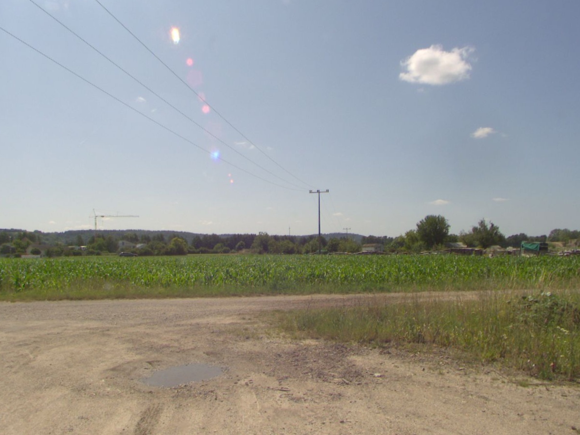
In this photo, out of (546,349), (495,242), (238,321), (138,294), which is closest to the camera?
(546,349)

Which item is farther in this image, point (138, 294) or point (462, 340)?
point (138, 294)

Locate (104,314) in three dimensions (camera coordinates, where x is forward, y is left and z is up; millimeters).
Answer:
(11038, 4459, -2234)

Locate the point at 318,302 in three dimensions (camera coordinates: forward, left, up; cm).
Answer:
(1367, -81, -235)

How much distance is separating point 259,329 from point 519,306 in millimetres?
4634

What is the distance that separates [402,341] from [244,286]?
953 cm

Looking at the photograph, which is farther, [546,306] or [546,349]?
[546,306]

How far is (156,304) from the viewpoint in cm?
1312

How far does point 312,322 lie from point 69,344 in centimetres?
439

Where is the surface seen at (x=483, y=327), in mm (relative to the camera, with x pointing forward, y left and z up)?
(7857, -3113, -1720)

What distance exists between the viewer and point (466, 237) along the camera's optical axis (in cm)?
7976

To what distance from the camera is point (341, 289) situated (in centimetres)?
1613

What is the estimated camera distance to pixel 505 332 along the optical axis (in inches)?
302

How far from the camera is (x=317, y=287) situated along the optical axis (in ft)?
52.7

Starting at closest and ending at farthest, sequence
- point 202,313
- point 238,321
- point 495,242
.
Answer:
point 238,321 < point 202,313 < point 495,242

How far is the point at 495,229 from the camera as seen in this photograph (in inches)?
3205

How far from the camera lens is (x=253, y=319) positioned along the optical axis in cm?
1072

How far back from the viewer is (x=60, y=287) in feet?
55.3

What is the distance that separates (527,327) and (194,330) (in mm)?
5614

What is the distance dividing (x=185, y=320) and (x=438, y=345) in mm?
5631

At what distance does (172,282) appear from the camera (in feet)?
65.1

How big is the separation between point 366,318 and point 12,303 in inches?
424

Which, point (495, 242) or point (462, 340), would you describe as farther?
point (495, 242)
